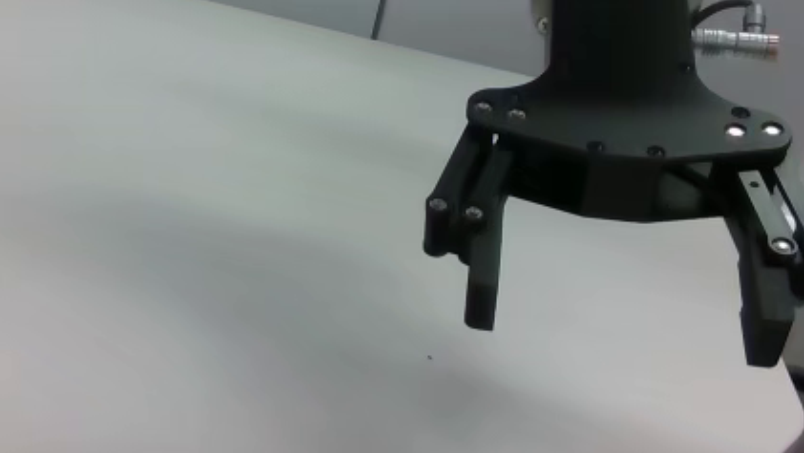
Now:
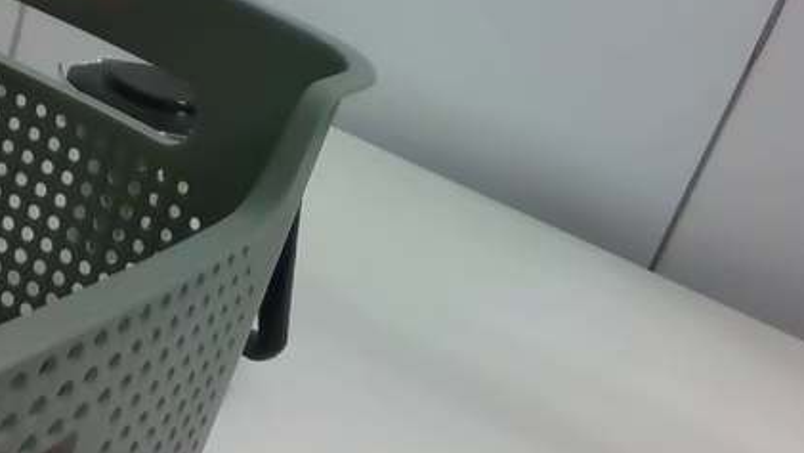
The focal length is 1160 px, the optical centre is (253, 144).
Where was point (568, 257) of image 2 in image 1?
[285, 44]
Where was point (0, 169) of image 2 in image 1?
out of view
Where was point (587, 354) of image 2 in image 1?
[313, 139]
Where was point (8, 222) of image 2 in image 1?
out of view
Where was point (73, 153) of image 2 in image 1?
out of view
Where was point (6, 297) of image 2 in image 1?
out of view
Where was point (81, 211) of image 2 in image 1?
out of view
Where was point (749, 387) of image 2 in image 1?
hidden
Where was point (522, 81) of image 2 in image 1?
out of view
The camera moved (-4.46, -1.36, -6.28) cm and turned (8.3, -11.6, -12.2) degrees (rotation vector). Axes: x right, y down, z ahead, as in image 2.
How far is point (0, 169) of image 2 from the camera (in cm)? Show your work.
Same point in image 1: out of view, so can't triangulate
Depth ≈ 47.8 cm
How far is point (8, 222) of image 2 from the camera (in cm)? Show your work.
Same point in image 1: out of view, so can't triangulate
Depth ≈ 48.0 cm
